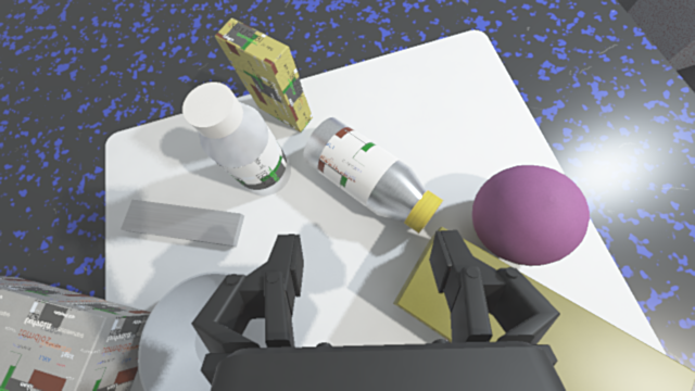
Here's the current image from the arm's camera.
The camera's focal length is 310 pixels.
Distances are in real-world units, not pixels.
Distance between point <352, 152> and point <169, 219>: 163 millimetres
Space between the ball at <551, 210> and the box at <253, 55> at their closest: 153 millimetres
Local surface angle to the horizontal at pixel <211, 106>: 0°
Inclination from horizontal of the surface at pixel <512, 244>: 63°
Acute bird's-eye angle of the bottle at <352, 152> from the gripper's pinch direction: 40°
